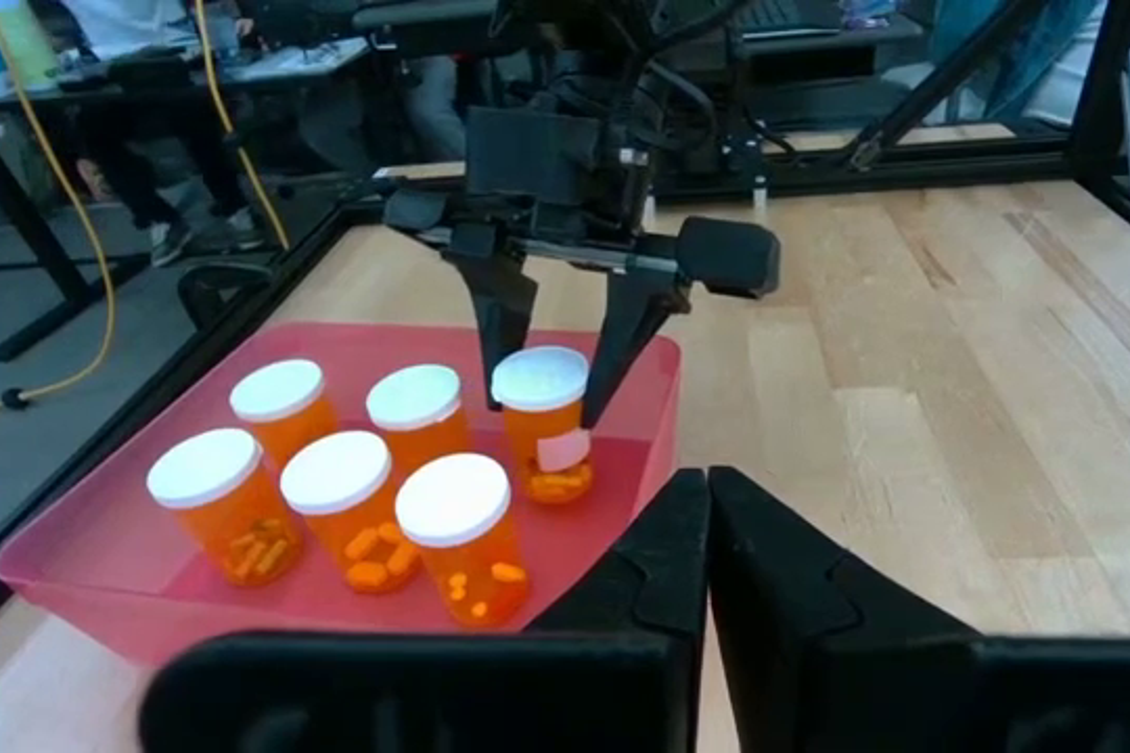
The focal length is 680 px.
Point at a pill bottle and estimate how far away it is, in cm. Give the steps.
Location: (208, 482)
Endpoints: (181, 444), (292, 564)
Apparent size = √((292 - 181)² + (564 - 444)²) = 163 px
Real size ≈ 7.7 cm
Distance from the camera = focal length · real size / apparent size = 680 · 7.7 / 163 = 32.1 cm
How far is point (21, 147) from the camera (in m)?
2.063
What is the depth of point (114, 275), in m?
2.368
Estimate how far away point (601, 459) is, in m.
0.386
